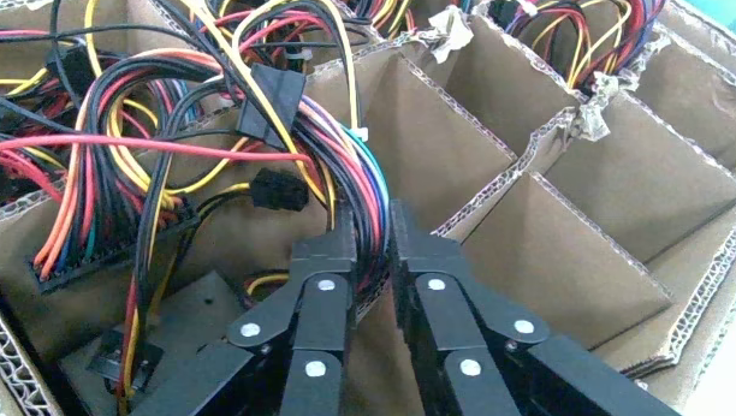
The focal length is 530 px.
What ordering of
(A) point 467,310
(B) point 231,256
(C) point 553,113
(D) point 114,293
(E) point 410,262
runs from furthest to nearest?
(C) point 553,113, (B) point 231,256, (D) point 114,293, (E) point 410,262, (A) point 467,310

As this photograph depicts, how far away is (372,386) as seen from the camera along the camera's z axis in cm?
19.4

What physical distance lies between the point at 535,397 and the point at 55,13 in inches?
7.85

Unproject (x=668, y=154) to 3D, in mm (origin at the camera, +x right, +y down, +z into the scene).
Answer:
(150, -27, 269)

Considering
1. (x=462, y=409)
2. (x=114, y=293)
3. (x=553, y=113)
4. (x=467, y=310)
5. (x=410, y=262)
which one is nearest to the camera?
(x=462, y=409)

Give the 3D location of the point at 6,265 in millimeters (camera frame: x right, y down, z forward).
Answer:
(-105, 17, 145)

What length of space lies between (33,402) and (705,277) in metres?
0.227

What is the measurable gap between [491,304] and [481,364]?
2.3cm

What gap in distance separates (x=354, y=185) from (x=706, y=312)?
0.139 meters

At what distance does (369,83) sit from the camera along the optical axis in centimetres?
24.6

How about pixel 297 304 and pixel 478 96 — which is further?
pixel 478 96

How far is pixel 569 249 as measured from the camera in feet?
0.743

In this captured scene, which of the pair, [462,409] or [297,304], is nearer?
[462,409]

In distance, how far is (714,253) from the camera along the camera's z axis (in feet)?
0.720

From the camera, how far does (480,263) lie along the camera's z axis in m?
0.261

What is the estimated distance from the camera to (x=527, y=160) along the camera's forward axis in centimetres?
21.3

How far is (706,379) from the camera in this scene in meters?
0.167

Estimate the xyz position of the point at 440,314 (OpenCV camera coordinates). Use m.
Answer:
(0.015, 0.022, 0.109)

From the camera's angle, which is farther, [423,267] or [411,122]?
[411,122]

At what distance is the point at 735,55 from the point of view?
0.318m

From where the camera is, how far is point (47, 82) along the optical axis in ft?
0.628

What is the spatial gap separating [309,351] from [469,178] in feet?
0.531

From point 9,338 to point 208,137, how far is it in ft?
0.277
